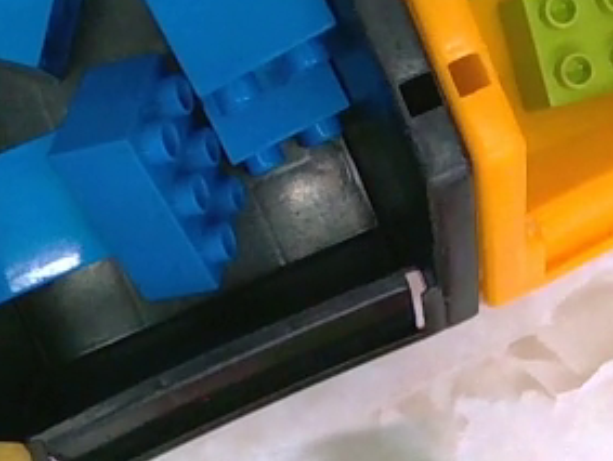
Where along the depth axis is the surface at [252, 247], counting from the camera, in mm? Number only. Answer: 233
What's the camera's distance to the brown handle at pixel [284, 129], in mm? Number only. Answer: not in the image
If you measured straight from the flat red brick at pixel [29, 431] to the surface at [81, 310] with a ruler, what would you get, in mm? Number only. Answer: flat red brick not found
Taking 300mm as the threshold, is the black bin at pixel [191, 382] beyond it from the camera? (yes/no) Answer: no
